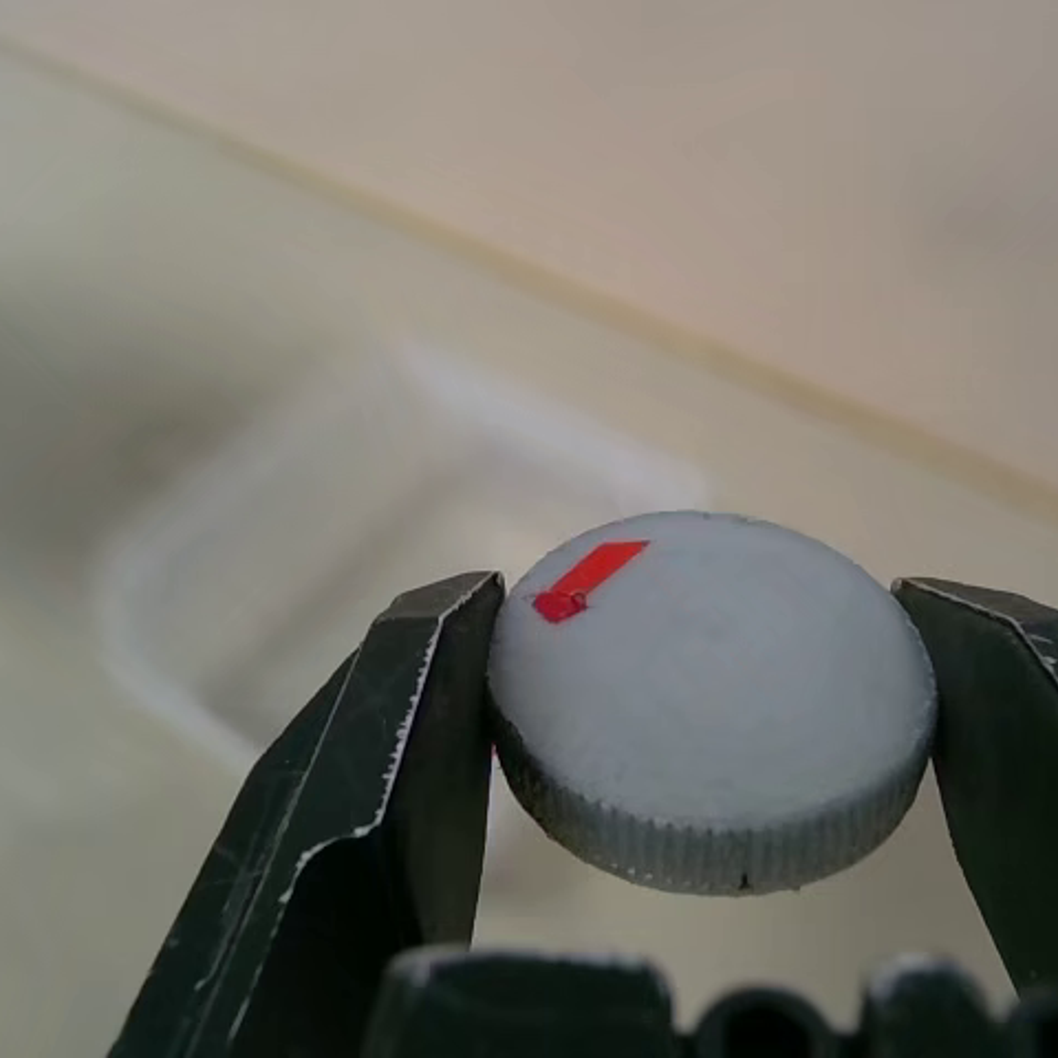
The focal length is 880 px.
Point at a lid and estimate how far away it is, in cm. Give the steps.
Pixel: (706, 695)
Edges: (491, 693), (936, 714)
Size in pixels = √((936 − 491)² + (714 − 693)²) = 445 px
Real size ≈ 4.4 cm
Depth = focal length × real size ÷ size in pixels = 880 × 4.4 ÷ 445 = 8.7 cm
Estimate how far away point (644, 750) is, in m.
0.079
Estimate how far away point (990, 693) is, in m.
0.080
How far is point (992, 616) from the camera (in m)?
0.082
